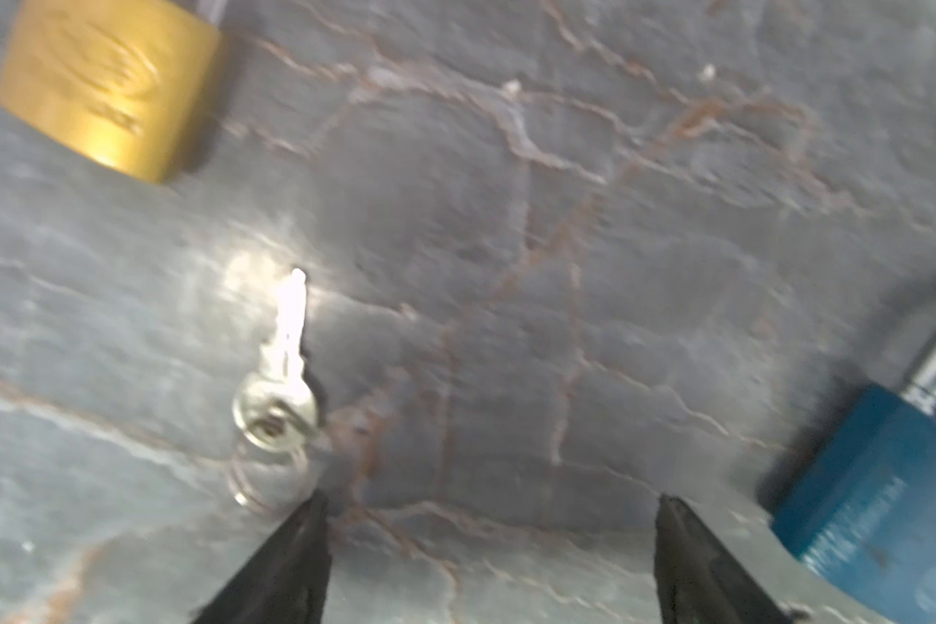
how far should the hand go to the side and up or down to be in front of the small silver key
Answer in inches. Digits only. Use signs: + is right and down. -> [-1.6, -0.8]
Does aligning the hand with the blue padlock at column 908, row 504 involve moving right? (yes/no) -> yes
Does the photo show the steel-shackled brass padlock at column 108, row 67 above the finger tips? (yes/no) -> yes
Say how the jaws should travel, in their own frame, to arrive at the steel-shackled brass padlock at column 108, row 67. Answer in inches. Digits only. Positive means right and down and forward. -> [-2.1, -3.0, 0.5]
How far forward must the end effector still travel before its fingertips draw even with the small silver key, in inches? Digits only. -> 0.3
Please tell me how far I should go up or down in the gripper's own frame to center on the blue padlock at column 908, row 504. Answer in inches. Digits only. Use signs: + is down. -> -0.3
